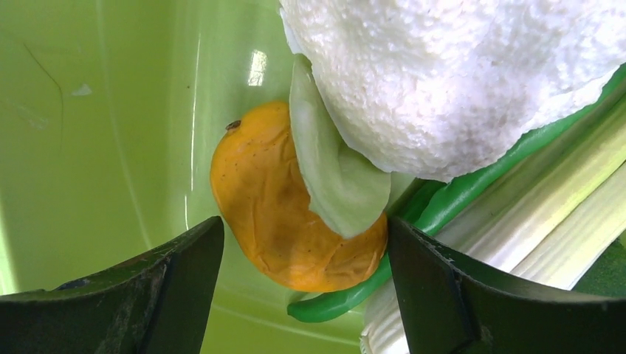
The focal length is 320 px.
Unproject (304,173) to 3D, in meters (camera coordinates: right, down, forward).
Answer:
(-0.003, -0.002, 0.093)

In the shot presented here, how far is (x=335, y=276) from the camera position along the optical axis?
131 mm

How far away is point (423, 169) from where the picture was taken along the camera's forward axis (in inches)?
3.63

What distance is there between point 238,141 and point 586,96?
0.113 m

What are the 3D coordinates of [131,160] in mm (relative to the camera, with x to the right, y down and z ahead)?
(-77, -8, 135)

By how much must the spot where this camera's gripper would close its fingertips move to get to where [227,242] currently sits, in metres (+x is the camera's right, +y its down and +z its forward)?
(-0.044, 0.015, 0.030)

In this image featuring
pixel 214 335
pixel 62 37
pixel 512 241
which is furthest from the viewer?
pixel 214 335

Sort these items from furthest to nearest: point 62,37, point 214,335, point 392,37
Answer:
point 214,335 → point 62,37 → point 392,37

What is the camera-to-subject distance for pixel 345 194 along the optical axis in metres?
0.100

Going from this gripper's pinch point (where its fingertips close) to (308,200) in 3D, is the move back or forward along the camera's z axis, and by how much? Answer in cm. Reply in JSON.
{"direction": "back", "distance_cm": 2.9}

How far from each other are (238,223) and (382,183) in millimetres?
59

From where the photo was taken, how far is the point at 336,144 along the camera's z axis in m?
0.099

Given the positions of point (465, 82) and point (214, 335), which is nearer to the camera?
point (465, 82)

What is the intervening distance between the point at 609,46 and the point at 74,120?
5.89 inches

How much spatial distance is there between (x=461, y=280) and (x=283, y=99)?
0.360 feet

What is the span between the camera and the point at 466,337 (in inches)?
2.86

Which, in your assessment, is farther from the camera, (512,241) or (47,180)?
(512,241)

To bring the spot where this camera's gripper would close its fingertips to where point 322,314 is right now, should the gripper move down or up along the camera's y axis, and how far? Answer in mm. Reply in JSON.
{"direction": "down", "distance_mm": 52}

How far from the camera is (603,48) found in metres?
0.075

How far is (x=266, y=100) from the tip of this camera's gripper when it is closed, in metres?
0.061

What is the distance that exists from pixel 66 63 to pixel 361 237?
0.115 m

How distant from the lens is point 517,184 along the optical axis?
0.140 metres

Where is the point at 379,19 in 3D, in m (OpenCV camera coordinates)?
(0.014, -0.034, 0.068)

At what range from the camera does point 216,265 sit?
13.4cm

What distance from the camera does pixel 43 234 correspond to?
0.332 feet

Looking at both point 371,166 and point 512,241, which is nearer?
point 371,166

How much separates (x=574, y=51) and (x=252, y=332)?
0.184m
